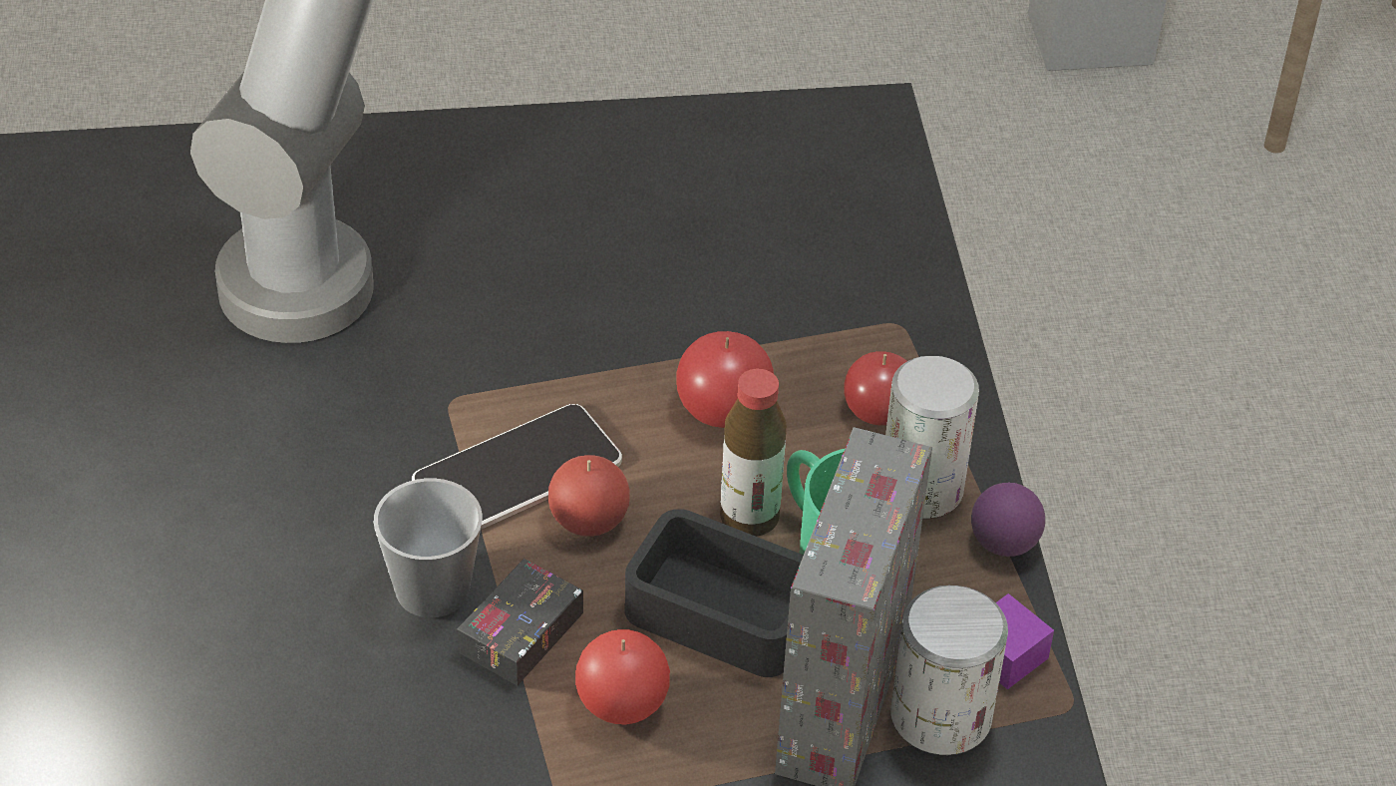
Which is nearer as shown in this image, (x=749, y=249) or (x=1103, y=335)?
(x=749, y=249)

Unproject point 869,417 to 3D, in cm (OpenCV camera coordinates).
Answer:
(13.6, 1.9, 211.3)

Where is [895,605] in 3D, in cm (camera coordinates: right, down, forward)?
(13.9, 14.9, 186.1)

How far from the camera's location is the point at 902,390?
78.57 inches

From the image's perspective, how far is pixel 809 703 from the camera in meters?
1.826

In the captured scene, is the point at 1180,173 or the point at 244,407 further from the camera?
the point at 1180,173

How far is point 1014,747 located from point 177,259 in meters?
0.833

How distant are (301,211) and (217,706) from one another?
0.420m

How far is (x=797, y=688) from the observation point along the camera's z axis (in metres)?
1.819

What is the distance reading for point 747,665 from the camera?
195.5 cm

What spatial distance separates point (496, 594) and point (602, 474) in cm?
12.7

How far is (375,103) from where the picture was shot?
347.1 centimetres

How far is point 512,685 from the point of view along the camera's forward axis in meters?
1.945

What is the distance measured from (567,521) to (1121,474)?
3.904 feet

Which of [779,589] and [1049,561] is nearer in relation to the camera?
[779,589]

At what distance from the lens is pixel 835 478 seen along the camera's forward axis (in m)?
1.814

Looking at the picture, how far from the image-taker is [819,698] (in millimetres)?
1819
